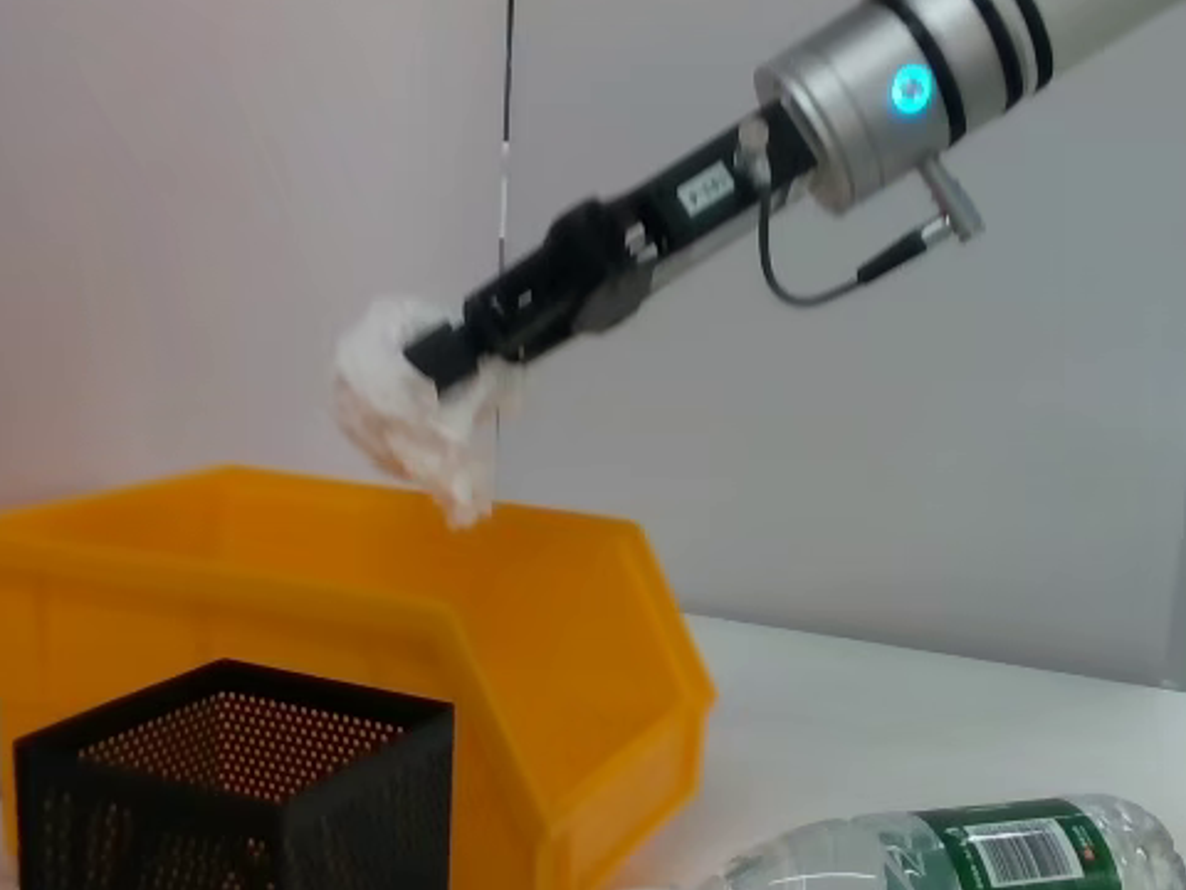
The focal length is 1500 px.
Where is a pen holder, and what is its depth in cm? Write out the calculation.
Pixel: (233, 831)
Edge pixels: (21, 877), (445, 877)
Size in the image = 445 - 21 = 424 px
True size ≈ 9.6 cm
Distance from the camera = focal length · true size / size in the image = 1500 · 9.6 / 424 = 34.0 cm
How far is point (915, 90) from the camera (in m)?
0.48
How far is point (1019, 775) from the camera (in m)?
0.66
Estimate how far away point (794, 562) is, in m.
0.88
